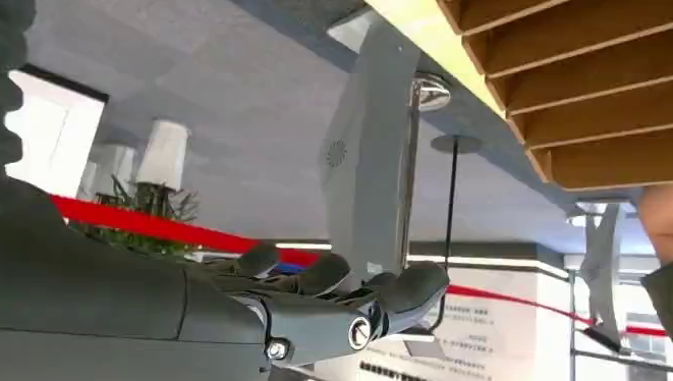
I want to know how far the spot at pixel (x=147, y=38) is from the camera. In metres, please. 1.889
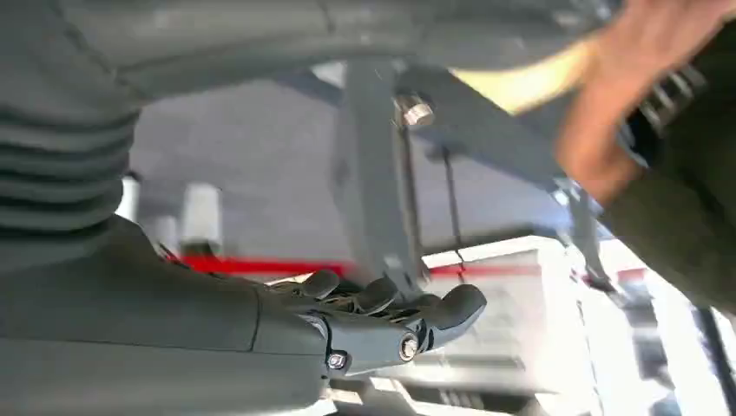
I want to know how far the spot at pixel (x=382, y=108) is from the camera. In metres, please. 1.456
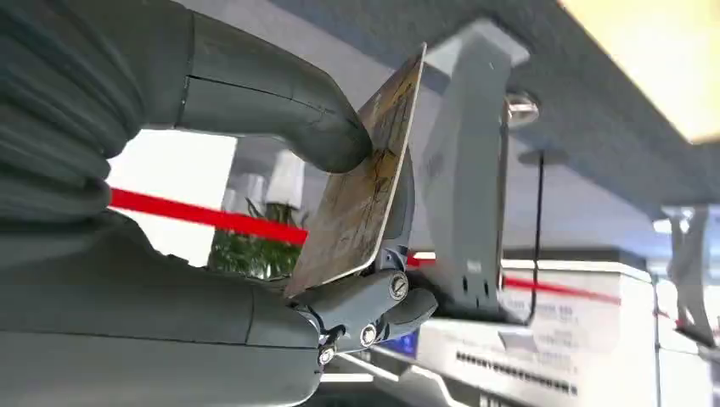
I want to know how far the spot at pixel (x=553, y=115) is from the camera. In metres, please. 1.880
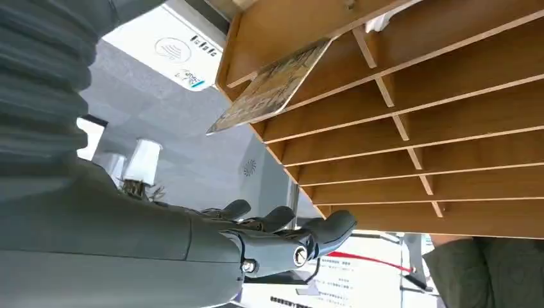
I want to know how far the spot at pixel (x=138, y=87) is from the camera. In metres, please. 1.880
